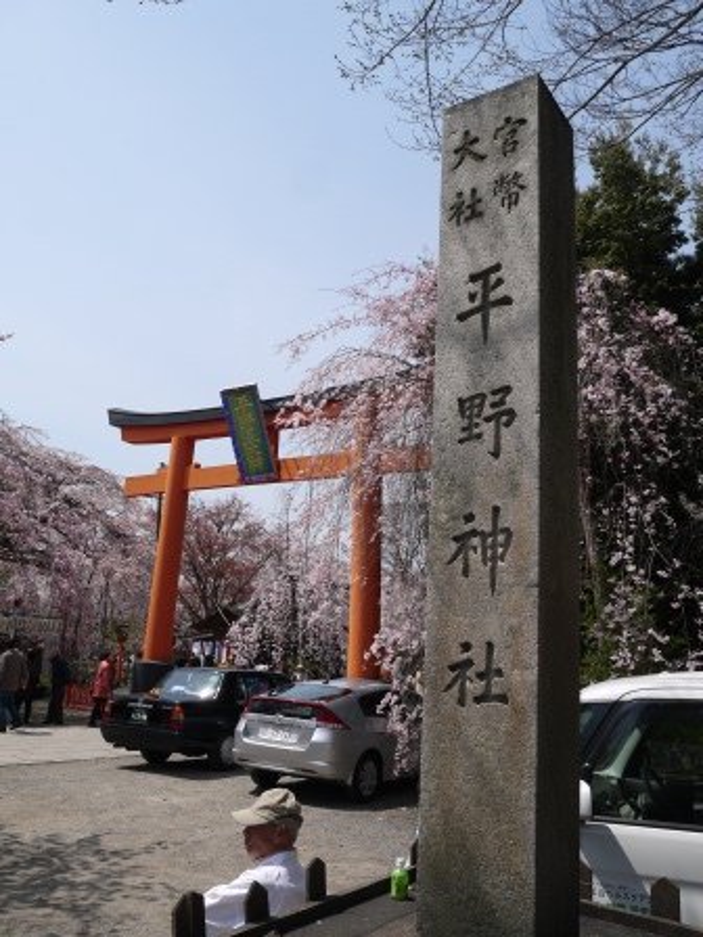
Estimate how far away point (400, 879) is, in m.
3.896
